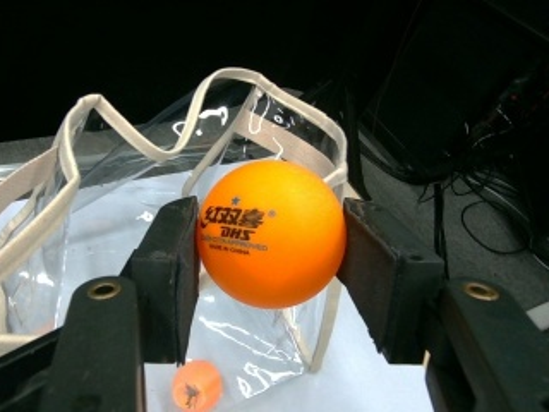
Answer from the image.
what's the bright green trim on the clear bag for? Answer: The trim on the clear bag is beige, not bright green.
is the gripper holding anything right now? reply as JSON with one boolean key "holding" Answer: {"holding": true}
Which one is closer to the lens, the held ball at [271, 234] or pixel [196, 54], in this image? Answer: the held ball at [271, 234]
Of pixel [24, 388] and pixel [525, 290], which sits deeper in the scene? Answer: pixel [525, 290]
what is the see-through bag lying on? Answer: a white surface
